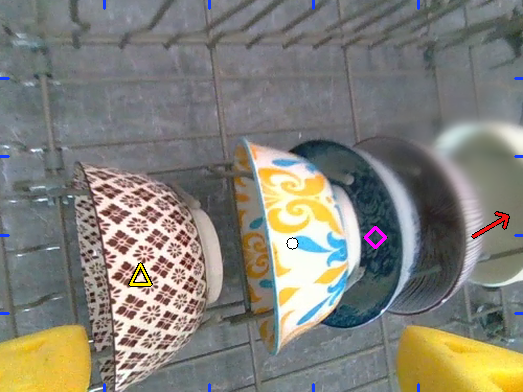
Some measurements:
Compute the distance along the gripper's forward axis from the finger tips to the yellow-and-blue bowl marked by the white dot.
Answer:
8.5 centimetres
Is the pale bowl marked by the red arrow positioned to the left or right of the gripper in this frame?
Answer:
Right
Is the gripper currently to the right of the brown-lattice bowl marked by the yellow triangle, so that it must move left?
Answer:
Yes
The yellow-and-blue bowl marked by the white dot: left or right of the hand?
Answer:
Right
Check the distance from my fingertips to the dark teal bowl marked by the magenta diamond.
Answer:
13.8 centimetres
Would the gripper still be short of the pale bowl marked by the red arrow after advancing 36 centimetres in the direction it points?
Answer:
No
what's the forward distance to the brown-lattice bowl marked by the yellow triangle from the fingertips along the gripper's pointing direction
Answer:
6.1 centimetres
